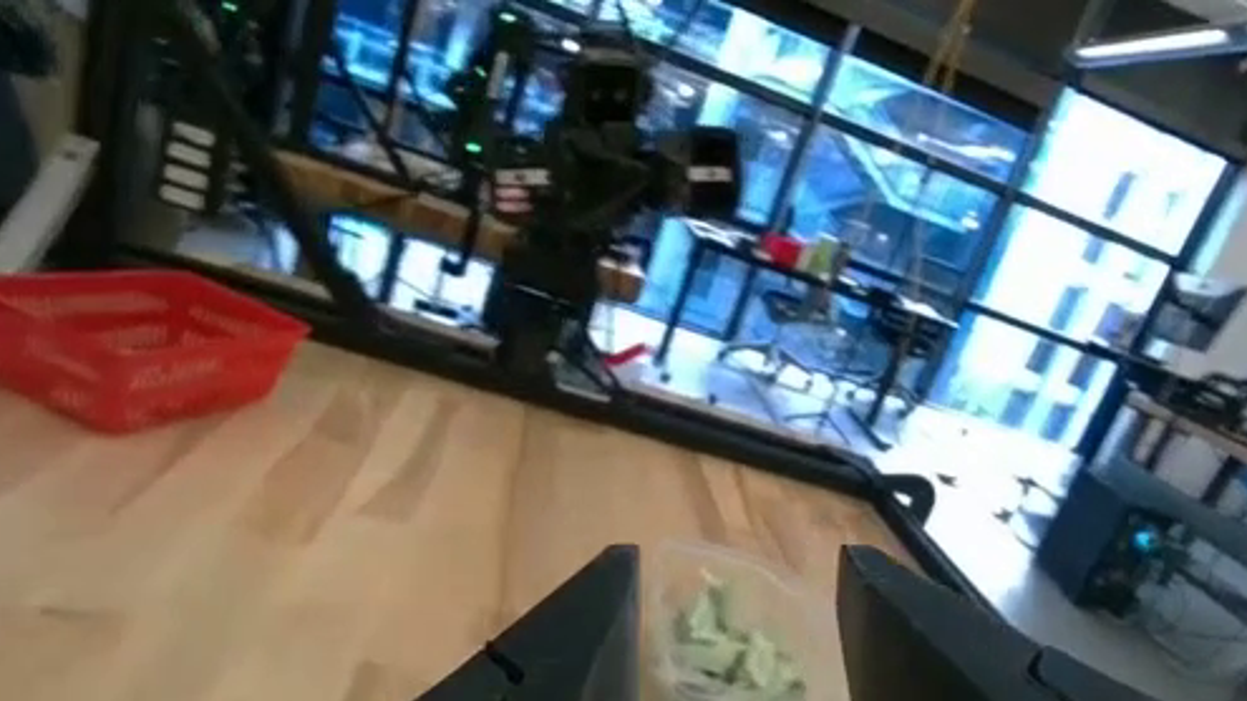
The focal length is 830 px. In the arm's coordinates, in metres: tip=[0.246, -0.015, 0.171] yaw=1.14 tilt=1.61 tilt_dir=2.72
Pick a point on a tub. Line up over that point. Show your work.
Tub: pixel (736, 661)
Going straight down, the gripper lands: below the picture
Error right in the picture ≈ 0.067 m
Error up in the picture ≈ 0.251 m
Picture right, in the arm's axes = (cos(yaw), sin(yaw)) = (cos(1.14), sin(1.14)) = (0.418, 0.909)
Picture up, in the arm's axes = (-sin(yaw), cos(yaw)) = (-0.909, 0.418)
Move = error right × picture right + error up × picture up = 0.067 × (0.418, 0.909) + 0.251 × (-0.909, 0.418) = (-0.200, 0.166) m
New position = tip + move = (0.246, -0.015) + (-0.200, 0.166) = (0.046, 0.151) m
Distance to move = √((-0.200)² + 0.166²) = 0.260 m
Lined up already (within 0.02 m)? 0.260 ≥ 0.02, so no
